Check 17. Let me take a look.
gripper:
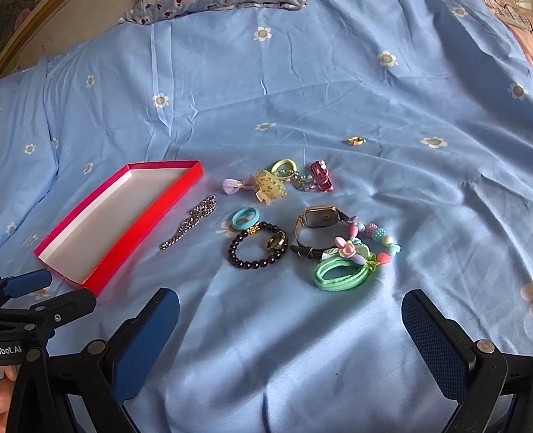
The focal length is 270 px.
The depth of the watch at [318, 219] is 26.7 centimetres.
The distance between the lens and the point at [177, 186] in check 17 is 39.6 centimetres.
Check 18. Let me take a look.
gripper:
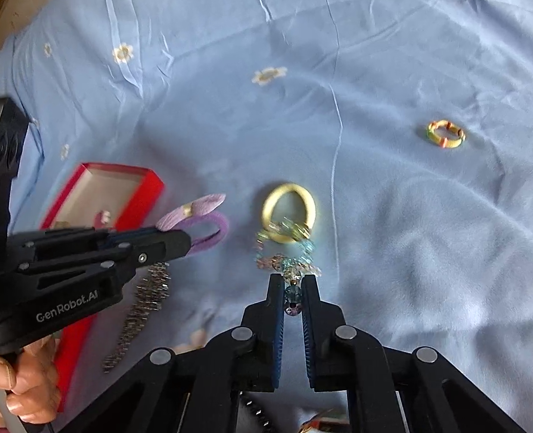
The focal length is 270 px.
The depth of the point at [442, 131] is 15.4 centimetres.
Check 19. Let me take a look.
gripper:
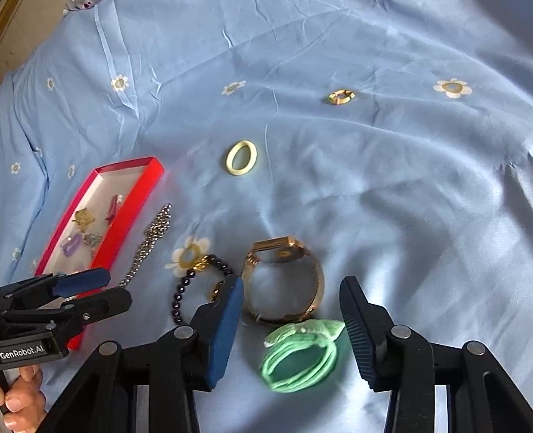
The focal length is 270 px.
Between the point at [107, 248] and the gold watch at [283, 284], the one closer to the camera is the gold watch at [283, 284].
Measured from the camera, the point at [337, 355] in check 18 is 7.4 centimetres away.
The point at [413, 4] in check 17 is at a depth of 46.4 centimetres.
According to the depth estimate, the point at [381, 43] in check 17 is 49.3 centimetres from the camera.
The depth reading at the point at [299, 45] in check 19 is 37.9 centimetres.
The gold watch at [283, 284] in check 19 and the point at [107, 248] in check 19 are 23.9 centimetres apart.
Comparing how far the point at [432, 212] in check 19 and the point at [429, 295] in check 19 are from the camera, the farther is the point at [432, 212] in check 19.
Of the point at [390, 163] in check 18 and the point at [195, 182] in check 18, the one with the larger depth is the point at [195, 182] in check 18.
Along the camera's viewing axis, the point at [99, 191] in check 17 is 46.1 centimetres out.
